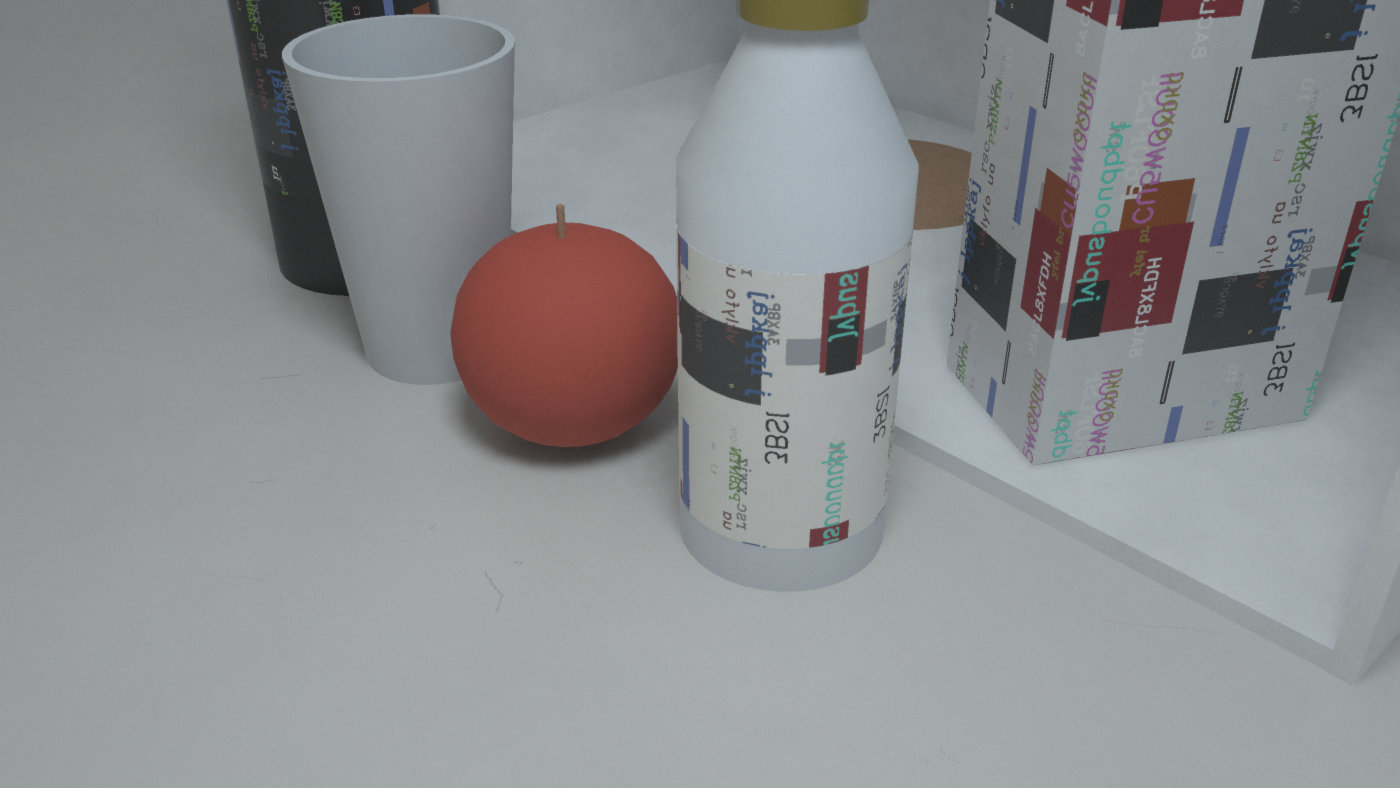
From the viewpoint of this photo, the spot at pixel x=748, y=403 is 0.315 m away.
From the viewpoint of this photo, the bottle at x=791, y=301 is 0.297 m away.
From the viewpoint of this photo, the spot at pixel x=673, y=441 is 0.407 m away.
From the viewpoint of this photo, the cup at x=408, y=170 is 0.387 m away.
